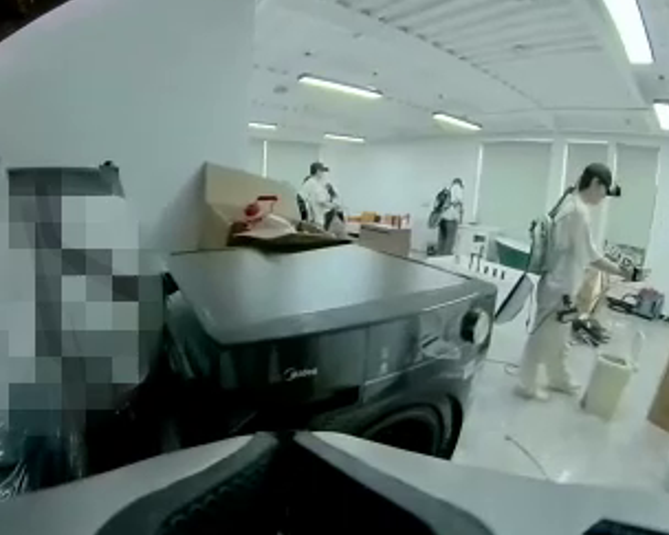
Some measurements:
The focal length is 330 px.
Q1. In three-dimensional space, how far apart are the spot at pixel (157, 38) and the spot at pixel (489, 71), in feet? No need to be exact.
A1. 13

Q2. From this vantage point, how far off is the white wall at (144, 51), in feet? No need to be exact. Don't guess: give not visible if it isn't shown.
A2. 4

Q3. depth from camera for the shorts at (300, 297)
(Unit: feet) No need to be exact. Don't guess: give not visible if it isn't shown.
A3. not visible

